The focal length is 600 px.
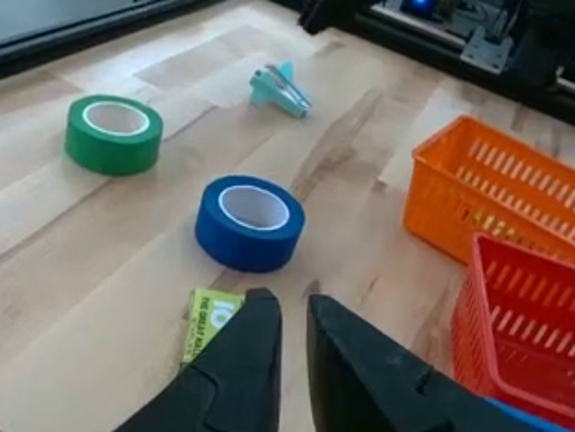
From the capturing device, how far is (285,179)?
17.08 inches

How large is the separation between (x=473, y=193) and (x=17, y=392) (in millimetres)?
284

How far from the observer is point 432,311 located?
14.36 inches

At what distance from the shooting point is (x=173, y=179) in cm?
36.6

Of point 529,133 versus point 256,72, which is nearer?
point 256,72

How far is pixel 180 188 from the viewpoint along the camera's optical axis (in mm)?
361

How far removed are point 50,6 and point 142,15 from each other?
2.166 m

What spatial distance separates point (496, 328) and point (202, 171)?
20.8cm

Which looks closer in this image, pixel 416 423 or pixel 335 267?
pixel 416 423

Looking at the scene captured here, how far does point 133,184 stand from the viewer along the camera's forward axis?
13.87 inches

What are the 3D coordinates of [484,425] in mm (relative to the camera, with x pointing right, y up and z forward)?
(20, -22, 63)

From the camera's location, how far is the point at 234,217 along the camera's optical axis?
0.336 m

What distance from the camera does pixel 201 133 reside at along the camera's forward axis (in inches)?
17.70

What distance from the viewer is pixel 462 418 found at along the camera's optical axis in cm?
6.4

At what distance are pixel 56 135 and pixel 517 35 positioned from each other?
0.592m

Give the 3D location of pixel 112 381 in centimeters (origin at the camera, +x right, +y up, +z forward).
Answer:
(-7.4, -7.0, 24.6)

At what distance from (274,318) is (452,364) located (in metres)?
0.260

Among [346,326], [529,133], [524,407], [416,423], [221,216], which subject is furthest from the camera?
[529,133]

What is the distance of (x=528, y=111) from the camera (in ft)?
2.434

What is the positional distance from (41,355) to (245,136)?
26.4 cm

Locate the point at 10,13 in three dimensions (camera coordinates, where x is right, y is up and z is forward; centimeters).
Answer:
(-112.1, 81.6, 230.5)

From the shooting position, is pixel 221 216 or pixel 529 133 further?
pixel 529 133

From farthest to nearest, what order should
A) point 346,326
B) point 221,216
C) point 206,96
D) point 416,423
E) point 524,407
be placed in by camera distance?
point 206,96
point 221,216
point 524,407
point 346,326
point 416,423
